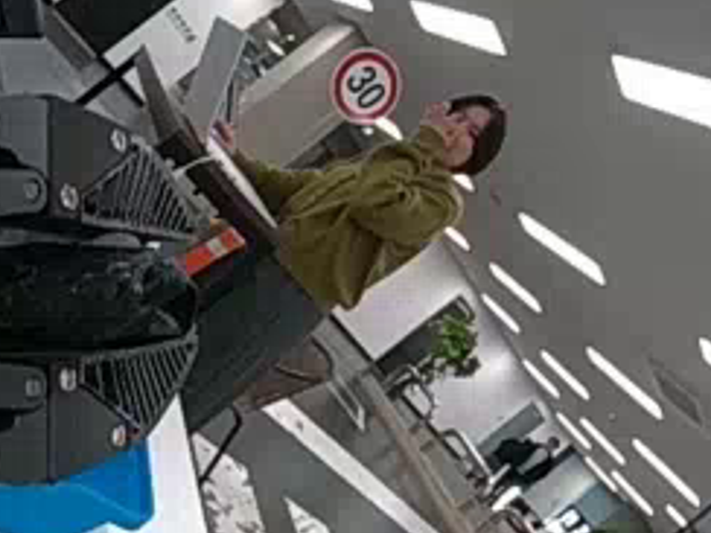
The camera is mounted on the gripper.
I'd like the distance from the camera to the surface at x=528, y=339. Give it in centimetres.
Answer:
About 730.8 centimetres.
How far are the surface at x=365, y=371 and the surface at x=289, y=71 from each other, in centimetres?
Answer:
Best guess: 328.4 centimetres.
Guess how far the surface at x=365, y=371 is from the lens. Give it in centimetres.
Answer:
About 711.6 centimetres from the camera.
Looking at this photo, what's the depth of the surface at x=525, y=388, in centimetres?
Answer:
It's roughly 730.5 centimetres from the lens.
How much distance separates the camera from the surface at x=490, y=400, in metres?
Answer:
Approximately 7.271 metres.
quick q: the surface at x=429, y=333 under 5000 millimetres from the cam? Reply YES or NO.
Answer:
NO
